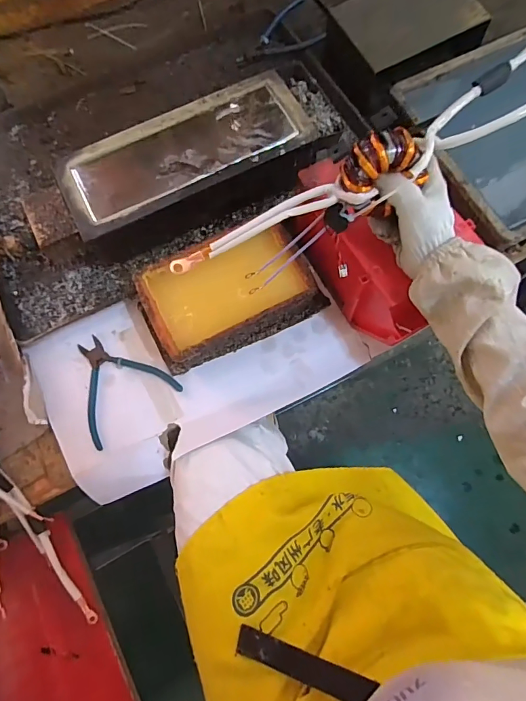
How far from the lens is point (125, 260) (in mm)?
596

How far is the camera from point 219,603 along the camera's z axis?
0.43 meters

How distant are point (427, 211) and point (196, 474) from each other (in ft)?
1.22

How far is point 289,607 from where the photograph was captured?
0.43 meters

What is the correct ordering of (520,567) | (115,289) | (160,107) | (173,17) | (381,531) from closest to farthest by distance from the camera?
(381,531)
(115,289)
(160,107)
(173,17)
(520,567)

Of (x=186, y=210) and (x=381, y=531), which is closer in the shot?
(x=381, y=531)

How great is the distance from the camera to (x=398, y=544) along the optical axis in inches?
18.04

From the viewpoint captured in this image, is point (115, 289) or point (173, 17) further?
point (173, 17)

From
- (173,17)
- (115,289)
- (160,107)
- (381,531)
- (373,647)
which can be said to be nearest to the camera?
(373,647)

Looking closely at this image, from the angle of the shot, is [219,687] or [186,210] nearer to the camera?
[219,687]

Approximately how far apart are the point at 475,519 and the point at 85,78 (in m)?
1.46

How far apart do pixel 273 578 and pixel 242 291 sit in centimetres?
32.1

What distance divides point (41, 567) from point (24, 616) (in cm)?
6.0

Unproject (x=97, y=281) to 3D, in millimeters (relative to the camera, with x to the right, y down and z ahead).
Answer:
(-234, -98, 593)

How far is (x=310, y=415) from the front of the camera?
51.06 inches

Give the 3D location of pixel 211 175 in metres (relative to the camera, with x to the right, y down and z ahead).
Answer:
(-0.067, -0.227, 0.543)

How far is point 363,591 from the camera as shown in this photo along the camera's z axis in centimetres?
43.5

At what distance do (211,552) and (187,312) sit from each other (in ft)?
0.90

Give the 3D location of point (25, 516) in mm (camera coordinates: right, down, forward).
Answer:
(-296, 206, 520)

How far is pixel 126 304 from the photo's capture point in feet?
1.90

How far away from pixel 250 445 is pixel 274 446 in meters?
0.04

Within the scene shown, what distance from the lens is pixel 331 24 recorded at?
672 millimetres

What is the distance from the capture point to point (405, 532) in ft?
1.54
